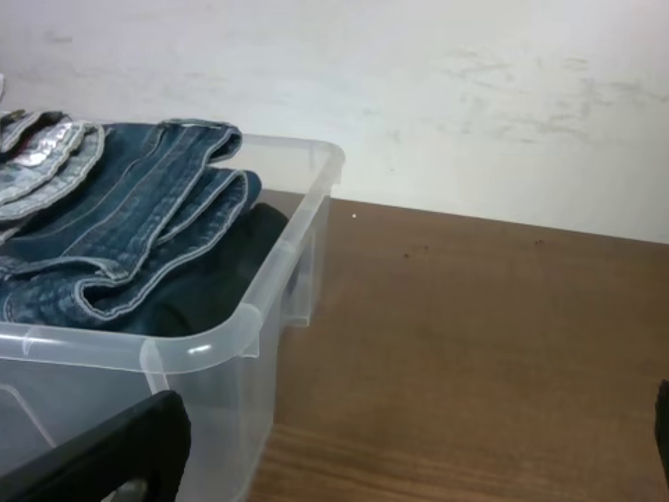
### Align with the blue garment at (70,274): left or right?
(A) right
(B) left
(B)

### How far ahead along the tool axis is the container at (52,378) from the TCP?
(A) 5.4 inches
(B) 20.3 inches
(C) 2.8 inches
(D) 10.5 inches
(C)

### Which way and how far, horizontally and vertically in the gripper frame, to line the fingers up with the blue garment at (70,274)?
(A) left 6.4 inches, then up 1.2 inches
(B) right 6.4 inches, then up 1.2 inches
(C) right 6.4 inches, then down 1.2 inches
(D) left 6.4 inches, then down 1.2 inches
(D)

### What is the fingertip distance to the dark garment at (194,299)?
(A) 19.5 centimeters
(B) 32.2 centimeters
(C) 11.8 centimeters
(A)

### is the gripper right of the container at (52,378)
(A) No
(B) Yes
(B)

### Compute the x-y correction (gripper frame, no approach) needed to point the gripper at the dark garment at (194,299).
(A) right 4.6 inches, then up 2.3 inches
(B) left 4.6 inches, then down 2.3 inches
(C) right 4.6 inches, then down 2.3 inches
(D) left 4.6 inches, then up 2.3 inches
(B)

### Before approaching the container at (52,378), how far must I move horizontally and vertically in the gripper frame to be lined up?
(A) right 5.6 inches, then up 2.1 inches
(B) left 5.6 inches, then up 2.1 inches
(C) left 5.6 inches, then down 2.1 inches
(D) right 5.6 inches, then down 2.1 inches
(C)

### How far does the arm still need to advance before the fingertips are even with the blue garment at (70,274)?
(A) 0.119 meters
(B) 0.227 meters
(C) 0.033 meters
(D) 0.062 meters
(A)

